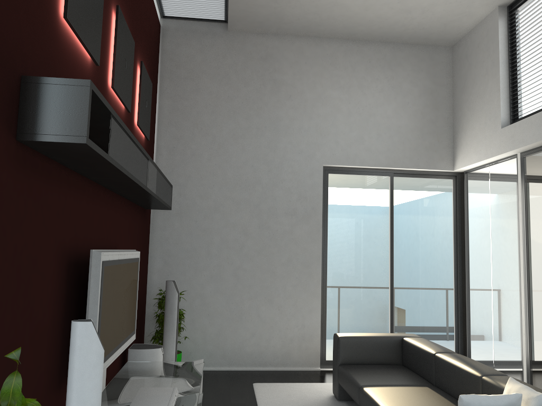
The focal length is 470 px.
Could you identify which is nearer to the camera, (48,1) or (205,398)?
(48,1)

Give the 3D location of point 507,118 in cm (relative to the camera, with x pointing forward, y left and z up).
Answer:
(546, -275, 98)

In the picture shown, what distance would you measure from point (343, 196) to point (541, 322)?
9.00 ft

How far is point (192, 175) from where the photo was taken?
616 cm

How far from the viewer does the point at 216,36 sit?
20.9 ft

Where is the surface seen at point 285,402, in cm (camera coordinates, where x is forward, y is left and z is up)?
(473, -14, -201)

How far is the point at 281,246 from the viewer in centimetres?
619

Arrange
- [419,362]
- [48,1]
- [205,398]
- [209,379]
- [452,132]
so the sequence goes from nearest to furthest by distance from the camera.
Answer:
1. [48,1]
2. [419,362]
3. [205,398]
4. [209,379]
5. [452,132]

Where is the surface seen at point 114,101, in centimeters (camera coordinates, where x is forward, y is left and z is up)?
(390, 130, 85)

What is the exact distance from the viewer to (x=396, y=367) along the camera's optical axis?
4686mm

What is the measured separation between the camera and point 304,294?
6157 millimetres

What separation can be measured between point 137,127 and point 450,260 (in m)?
4.51

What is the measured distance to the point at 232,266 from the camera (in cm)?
610

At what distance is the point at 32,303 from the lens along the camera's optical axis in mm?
2348

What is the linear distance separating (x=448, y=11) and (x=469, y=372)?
4.30 meters

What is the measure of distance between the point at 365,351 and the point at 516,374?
1.87 meters

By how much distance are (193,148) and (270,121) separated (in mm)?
1086

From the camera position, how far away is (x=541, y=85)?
501cm

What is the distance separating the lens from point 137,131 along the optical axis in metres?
4.94

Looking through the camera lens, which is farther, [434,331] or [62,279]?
[434,331]

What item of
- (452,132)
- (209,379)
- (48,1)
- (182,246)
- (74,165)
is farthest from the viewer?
(452,132)

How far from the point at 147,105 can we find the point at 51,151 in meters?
3.02

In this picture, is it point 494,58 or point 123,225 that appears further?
point 494,58
